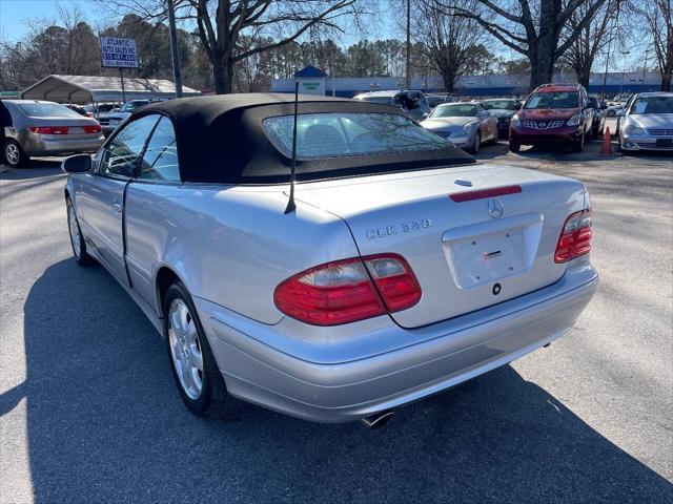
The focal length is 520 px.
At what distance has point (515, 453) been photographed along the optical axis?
236 cm

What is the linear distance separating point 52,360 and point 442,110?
14.2m

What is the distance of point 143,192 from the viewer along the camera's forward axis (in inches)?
117

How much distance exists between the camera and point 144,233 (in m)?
2.90

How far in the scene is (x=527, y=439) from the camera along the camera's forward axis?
246 cm

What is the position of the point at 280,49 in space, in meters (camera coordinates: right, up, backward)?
(-3.71, 13.35, -34.41)

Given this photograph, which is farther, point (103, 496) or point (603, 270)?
point (603, 270)

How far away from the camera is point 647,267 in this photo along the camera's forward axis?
4.88m

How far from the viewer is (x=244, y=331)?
2057 mm

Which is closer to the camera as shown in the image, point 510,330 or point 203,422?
point 510,330

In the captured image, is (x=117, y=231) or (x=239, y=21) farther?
(x=239, y=21)

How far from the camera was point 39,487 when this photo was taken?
2180 millimetres

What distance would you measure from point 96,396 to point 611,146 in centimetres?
1537

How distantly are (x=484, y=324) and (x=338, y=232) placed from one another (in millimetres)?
752

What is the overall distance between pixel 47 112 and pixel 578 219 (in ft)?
44.1

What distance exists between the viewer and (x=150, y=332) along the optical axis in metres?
3.65

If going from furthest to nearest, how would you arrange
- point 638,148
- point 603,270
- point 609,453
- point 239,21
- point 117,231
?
point 239,21, point 638,148, point 603,270, point 117,231, point 609,453

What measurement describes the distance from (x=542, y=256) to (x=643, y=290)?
2525 mm

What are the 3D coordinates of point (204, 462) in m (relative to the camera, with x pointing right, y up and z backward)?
(-0.59, -0.94, -2.33)

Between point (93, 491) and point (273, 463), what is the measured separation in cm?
75

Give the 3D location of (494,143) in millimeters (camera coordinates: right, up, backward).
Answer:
(5193, 3571, -17125)

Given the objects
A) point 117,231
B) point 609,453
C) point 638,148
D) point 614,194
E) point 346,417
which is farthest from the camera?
point 638,148

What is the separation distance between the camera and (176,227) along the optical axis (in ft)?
8.23
